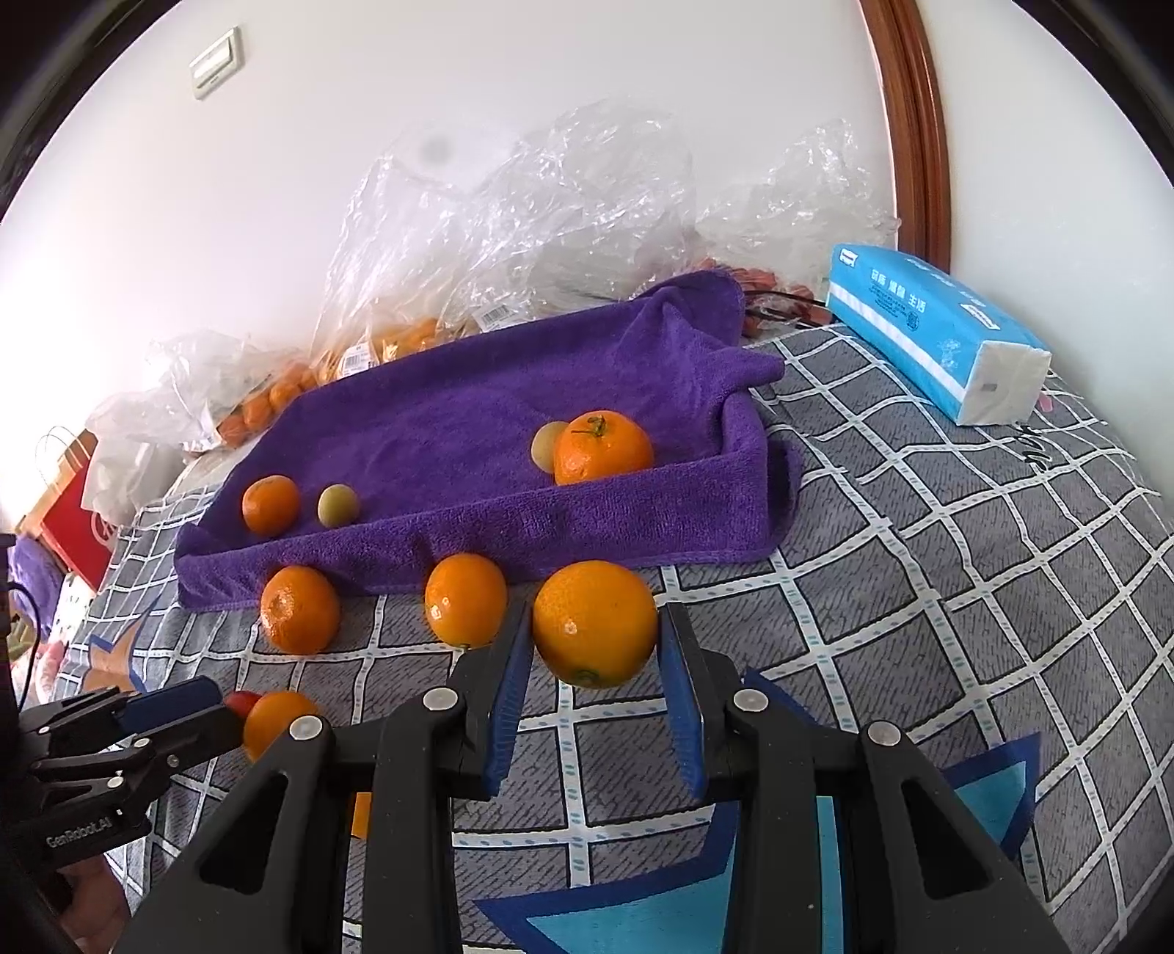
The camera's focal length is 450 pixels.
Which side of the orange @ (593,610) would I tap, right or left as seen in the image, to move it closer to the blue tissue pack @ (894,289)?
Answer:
Left.
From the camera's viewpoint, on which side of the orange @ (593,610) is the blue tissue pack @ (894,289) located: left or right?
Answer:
Right.
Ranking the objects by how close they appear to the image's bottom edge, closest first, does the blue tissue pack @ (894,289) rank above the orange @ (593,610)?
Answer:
No.
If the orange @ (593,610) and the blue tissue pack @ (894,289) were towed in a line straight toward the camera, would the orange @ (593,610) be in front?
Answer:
Yes.
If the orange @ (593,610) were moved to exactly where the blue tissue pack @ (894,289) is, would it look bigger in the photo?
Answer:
No.
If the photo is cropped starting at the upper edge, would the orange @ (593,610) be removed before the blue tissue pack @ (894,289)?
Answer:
No.
